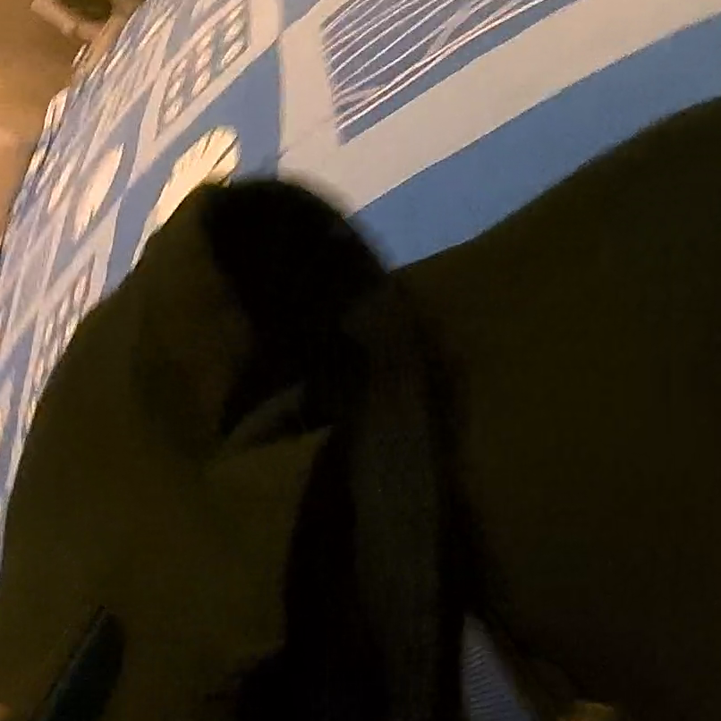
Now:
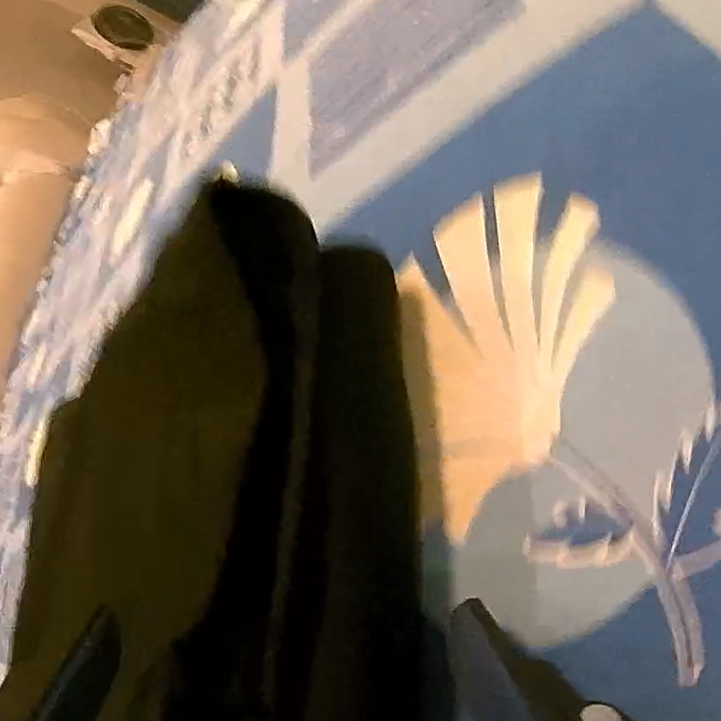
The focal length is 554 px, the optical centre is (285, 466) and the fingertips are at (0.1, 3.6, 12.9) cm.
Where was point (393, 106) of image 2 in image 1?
[433, 76]
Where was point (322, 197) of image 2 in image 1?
[353, 167]
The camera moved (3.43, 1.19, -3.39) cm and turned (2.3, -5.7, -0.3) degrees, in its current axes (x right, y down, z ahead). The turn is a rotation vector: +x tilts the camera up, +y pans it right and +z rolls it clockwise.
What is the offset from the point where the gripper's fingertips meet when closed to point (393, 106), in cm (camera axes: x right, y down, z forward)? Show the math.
Match in image 1: (433, 76)
Lens distortion: too large to triangulate
Depth ≈ 22.2 cm
Right of the camera ≈ 5.2 cm
Down from the camera ≈ -17.4 cm
Offset = (right, down, depth) - fingertips = (5.2, -17.4, 22.2) - (0.1, 3.6, 12.9) = (5.1, -21.0, 9.3) cm
If I closed now, would that point be between the fingertips? no
